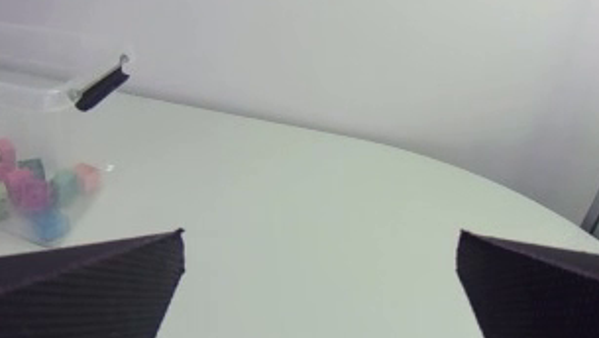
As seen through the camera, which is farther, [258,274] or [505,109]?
[505,109]

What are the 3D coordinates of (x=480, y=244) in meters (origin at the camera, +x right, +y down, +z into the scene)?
(0.039, 0.017, 0.091)

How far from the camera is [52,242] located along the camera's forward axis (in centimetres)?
40.6

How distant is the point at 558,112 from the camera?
31.15 inches

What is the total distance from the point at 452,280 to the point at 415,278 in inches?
1.85

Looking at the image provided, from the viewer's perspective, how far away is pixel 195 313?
0.38 meters

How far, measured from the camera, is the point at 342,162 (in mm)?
711

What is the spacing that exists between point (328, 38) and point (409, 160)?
0.26 m

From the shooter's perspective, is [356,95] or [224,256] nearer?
[224,256]

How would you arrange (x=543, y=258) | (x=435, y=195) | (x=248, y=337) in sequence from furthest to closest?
(x=435, y=195) > (x=248, y=337) > (x=543, y=258)

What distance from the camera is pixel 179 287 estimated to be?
0.40 m

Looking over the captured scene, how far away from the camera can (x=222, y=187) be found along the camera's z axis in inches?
22.75

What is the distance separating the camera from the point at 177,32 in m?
0.74

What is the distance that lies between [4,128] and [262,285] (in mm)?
277

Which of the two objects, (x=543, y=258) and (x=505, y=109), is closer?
(x=543, y=258)

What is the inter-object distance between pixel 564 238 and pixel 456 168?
0.24 metres

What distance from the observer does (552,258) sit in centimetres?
6.8

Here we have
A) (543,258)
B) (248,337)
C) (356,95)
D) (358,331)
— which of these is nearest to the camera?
(543,258)

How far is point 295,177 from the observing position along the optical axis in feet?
2.08

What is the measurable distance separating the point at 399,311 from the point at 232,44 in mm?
532

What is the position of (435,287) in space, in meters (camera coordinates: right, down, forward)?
(0.149, 0.135, 0.471)

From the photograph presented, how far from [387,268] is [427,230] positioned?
0.11m

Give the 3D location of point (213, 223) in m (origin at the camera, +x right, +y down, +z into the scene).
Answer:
(-0.099, 0.063, 0.506)
